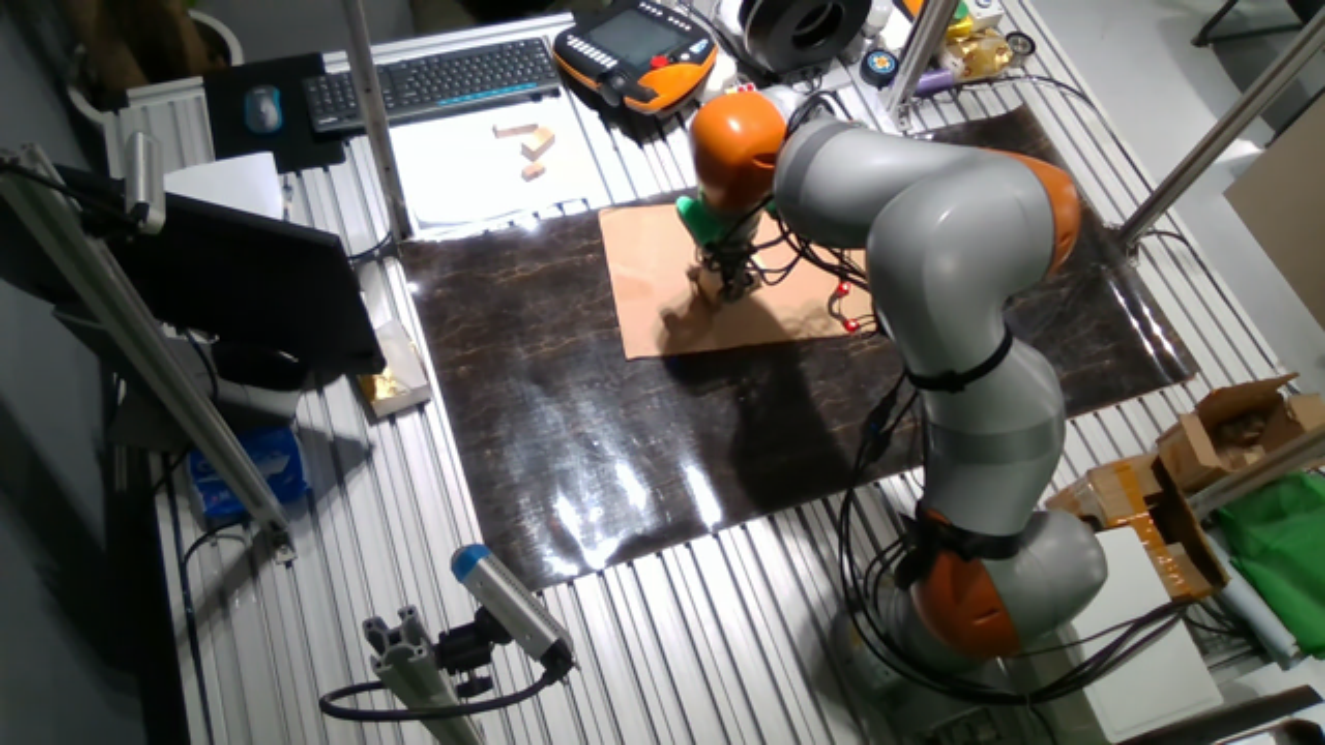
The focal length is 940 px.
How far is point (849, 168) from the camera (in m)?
0.97
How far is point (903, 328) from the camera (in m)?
0.87
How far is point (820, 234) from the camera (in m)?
1.02
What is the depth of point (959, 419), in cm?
91.0
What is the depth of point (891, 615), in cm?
117.1
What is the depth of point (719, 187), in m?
1.19
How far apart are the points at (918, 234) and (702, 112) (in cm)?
41.1
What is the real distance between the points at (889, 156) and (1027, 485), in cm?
35.7
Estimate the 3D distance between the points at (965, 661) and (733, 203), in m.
0.62
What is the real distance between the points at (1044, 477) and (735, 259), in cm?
61.1
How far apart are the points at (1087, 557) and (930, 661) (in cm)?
19.8
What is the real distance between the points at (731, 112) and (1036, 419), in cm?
50.4
